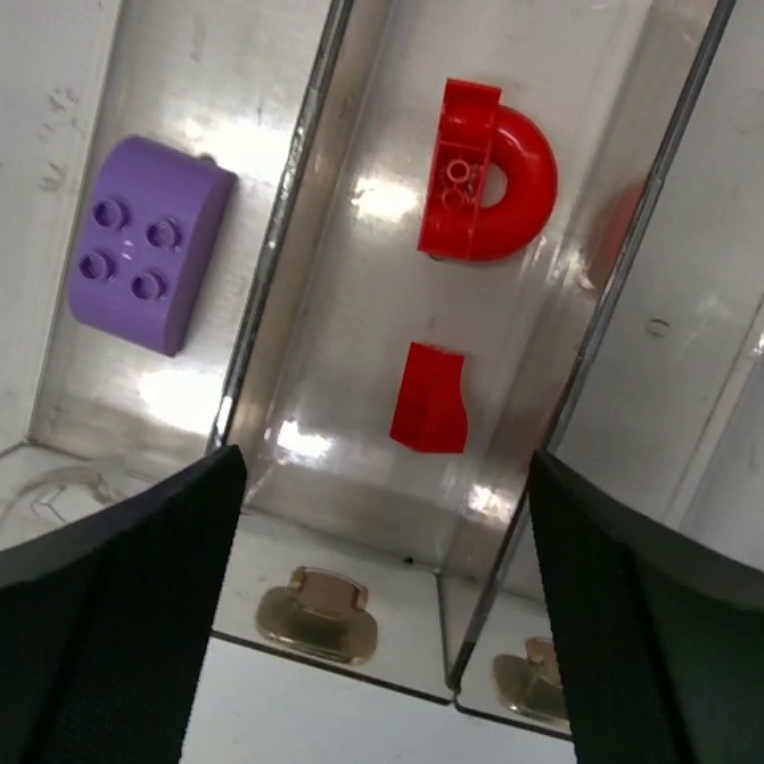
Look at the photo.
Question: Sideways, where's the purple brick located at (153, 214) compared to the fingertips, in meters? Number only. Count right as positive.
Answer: -0.069

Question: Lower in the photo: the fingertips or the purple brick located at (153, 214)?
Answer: the fingertips

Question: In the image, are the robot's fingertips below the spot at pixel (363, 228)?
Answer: yes

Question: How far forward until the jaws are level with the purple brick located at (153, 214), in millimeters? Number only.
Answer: 70

